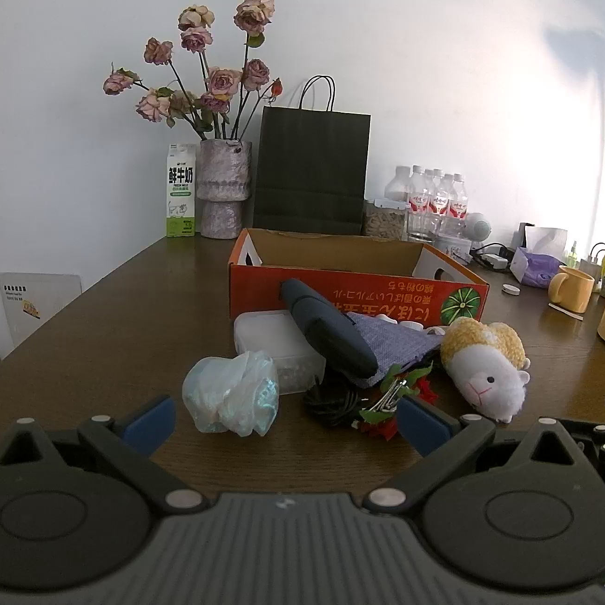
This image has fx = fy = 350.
What's the length of the vector from the plastic bag seen at x=233, y=395 to the cardboard box seen at x=371, y=276 (centimetres)? Roughly is fine. Answer: 23 centimetres.
For my lab report, what is the width of the plastic bag seen at x=233, y=395 (centimetres)? Roughly is fine. Answer: 7 centimetres.
Which sits closer to the camera, the cardboard box seen at x=371, y=276 or the plastic bag seen at x=233, y=395, in this frame? Answer: The plastic bag.
